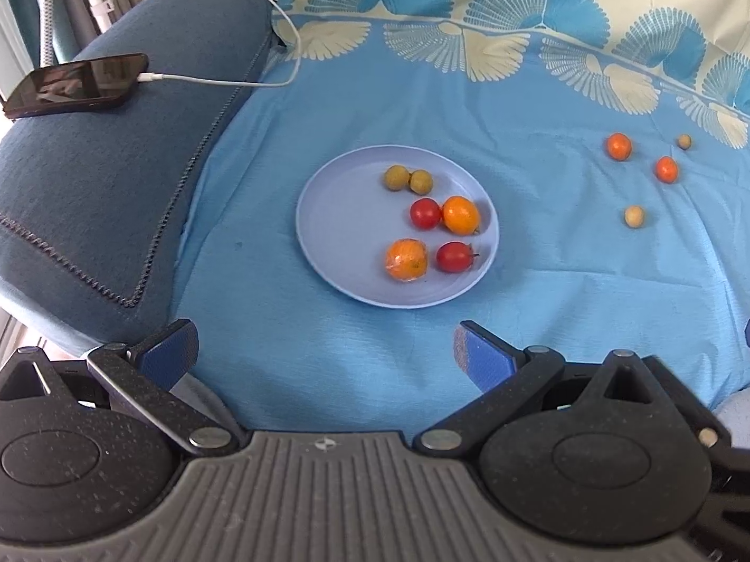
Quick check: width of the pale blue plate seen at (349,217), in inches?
Approximately 7.8 in.
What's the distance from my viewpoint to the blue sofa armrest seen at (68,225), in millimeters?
Depth: 256 mm.
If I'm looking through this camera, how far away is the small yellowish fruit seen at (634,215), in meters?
I'd estimate 0.363 m.
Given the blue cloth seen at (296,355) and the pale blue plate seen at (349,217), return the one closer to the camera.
Pretty sure it's the blue cloth.
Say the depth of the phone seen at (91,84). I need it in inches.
Roughly 12.0 in.
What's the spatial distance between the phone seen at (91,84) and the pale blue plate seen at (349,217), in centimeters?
About 29.1 cm apart.
